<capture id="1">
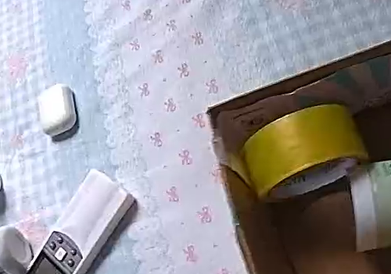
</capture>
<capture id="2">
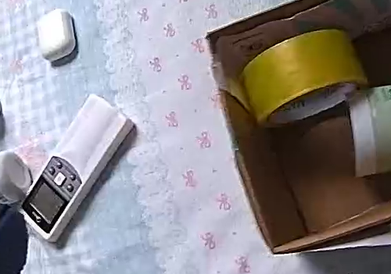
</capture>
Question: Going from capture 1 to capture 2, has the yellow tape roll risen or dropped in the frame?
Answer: risen

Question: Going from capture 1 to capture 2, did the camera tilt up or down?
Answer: down

